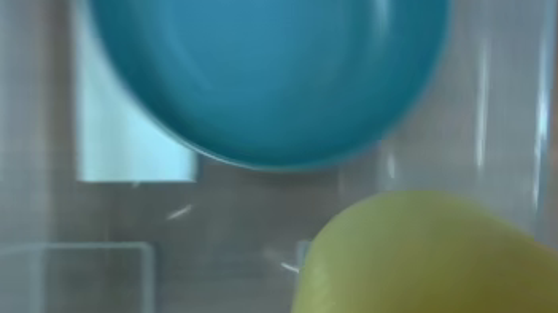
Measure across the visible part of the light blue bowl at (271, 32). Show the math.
True size ≈ 18.8 cm
Edge pixels: (107, 53), (439, 53)
Size in the image = 439 − 107 = 332 px
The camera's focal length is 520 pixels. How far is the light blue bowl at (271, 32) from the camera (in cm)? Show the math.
Depth = focal length × true size ÷ size in the image = 520 × 18.8 ÷ 332 = 29.4 cm
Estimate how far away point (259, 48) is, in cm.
32.1
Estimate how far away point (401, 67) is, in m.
0.31
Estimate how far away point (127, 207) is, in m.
0.33
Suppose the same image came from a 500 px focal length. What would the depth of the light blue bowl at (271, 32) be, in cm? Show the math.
Depth = focal length × true size ÷ size in the image = 500 × 18.8 ÷ 332 = 28.3 cm
